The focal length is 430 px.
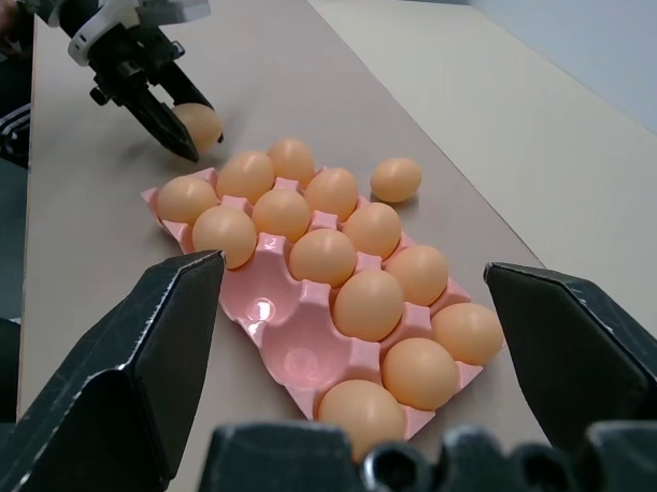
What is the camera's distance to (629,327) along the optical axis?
0.216ft

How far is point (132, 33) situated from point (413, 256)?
0.254 meters

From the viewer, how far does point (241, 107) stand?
0.408 m

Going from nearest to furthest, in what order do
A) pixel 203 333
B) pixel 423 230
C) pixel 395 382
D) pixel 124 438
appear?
pixel 124 438 → pixel 203 333 → pixel 395 382 → pixel 423 230

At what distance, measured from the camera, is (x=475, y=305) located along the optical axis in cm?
25.5

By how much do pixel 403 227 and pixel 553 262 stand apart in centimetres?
12.3

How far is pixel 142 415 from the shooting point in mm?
60

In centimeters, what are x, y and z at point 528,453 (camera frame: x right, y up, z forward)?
(2.6, -2.7, 5.4)

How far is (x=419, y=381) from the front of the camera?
21.7 cm

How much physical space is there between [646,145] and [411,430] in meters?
0.548

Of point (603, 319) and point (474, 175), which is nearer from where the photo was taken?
point (603, 319)

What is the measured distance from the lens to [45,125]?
13.79 inches

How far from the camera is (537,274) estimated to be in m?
0.084

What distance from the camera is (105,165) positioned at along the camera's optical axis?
0.328 meters

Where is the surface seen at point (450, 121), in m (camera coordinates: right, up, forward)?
(0.137, 0.141, 0.475)

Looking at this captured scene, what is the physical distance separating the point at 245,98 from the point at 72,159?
6.74 inches

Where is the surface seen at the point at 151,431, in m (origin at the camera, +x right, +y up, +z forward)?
(-0.026, -0.028, 0.062)

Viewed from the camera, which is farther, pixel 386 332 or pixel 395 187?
pixel 395 187

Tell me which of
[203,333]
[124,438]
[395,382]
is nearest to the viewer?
[124,438]

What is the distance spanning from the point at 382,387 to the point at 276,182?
168 mm

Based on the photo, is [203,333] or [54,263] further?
[54,263]

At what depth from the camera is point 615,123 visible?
581 mm

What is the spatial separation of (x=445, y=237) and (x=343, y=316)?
0.139 meters
